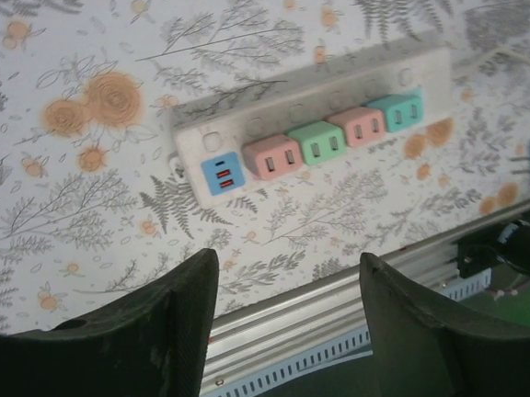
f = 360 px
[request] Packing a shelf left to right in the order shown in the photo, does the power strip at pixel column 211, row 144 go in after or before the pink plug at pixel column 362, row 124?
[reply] Before
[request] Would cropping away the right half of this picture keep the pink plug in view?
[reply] No
